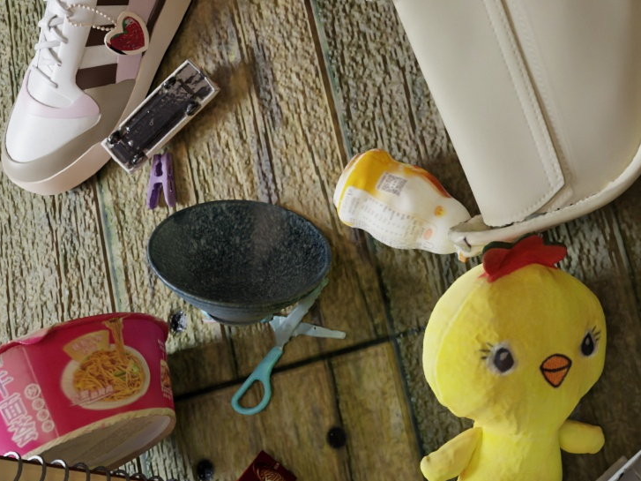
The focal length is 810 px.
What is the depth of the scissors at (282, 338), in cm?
65.4
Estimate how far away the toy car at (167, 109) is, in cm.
70.6
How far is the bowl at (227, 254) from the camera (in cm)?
62.5
